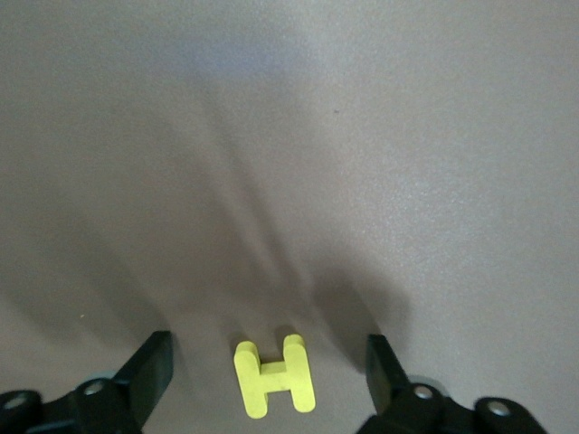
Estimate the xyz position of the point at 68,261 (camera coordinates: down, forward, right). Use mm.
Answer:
(17, 141, -91)

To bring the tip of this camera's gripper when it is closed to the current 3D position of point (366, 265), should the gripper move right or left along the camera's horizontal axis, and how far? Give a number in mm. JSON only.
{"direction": "right", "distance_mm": 40}

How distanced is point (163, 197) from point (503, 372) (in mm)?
157

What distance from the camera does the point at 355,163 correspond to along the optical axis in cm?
13.0

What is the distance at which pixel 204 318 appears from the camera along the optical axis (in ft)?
0.48

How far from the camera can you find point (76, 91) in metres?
0.13

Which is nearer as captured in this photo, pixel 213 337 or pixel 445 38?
pixel 445 38

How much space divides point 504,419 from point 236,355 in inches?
3.68

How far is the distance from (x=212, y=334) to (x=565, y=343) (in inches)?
5.75

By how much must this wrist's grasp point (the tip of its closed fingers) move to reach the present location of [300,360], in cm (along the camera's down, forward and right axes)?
(-0.6, -2.2, 1.4)

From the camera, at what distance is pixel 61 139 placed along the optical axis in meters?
0.13

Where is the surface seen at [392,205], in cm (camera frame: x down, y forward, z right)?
(-0.6, 13.3, 3.8)

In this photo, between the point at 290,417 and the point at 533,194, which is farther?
the point at 290,417

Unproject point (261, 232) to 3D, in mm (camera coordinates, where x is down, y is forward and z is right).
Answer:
(5, 137, -12)

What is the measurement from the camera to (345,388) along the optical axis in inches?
5.92

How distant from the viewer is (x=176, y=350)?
14.9cm

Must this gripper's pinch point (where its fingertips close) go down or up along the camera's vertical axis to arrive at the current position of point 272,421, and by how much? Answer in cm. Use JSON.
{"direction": "down", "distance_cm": 2.7}

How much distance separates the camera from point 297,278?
0.14 metres

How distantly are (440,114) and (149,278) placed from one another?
12.8cm

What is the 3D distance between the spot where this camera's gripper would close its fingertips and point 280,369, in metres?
0.02

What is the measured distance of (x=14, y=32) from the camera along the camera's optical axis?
0.406ft

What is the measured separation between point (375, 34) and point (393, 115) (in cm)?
2.8

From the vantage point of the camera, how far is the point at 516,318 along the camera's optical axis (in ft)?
0.46

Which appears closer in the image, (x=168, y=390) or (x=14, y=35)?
(x=14, y=35)

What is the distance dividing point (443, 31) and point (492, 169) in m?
0.05
